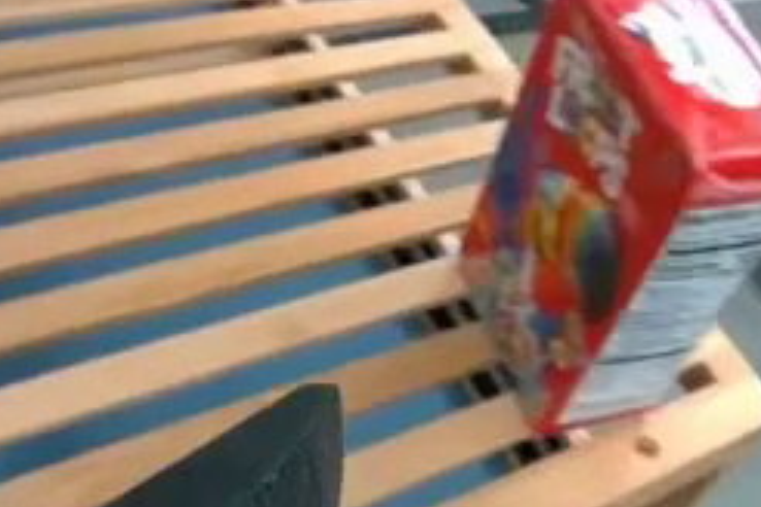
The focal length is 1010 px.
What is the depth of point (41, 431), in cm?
26.9
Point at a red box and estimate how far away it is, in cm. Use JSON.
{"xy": [629, 196], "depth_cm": 24.4}
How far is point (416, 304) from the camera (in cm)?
32.6
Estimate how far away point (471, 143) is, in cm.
38.2
